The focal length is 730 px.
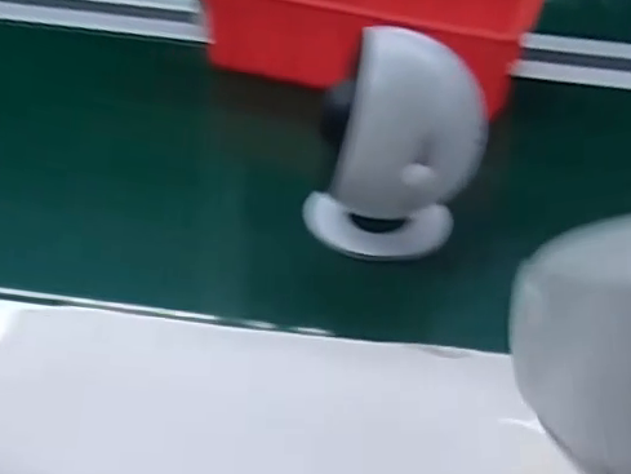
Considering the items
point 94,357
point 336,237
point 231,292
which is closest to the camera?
point 94,357

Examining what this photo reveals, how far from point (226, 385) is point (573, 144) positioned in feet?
1.78

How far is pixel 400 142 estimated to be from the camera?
0.40 metres

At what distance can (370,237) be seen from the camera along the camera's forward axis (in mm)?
485

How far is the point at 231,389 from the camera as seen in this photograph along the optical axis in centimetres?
39.6

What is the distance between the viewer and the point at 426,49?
432 mm

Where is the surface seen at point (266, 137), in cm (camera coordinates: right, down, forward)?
(-5.5, -11.3, 83.0)

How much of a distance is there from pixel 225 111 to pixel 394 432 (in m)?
0.52

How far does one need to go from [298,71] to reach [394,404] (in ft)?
1.04

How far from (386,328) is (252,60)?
0.38m

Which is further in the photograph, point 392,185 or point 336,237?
point 336,237

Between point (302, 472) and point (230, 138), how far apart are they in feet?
1.70

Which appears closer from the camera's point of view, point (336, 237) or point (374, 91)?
point (374, 91)

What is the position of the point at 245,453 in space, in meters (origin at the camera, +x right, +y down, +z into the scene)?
(-0.036, 0.113, 0.387)

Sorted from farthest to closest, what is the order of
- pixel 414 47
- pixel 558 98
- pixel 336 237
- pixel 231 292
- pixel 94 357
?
1. pixel 231 292
2. pixel 558 98
3. pixel 336 237
4. pixel 414 47
5. pixel 94 357

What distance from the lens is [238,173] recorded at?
85.3 centimetres

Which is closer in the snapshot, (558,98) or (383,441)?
(383,441)

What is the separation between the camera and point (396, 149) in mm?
398

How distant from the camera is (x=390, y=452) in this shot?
15.43 inches

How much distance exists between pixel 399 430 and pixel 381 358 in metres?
0.04

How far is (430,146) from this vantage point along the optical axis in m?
0.41

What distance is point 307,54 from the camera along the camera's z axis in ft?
1.97

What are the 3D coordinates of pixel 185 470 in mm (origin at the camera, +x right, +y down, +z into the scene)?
(-65, 118, 375)
